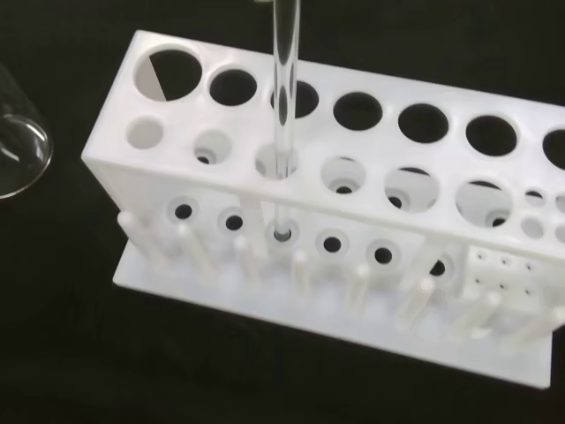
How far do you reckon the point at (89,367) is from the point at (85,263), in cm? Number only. 5.7
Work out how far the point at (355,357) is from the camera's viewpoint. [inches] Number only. 10.9
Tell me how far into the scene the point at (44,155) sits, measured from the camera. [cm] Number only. 32.3
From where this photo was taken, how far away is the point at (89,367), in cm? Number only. 27.8
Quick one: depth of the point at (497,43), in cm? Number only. 35.8
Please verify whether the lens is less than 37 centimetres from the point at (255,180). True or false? True.
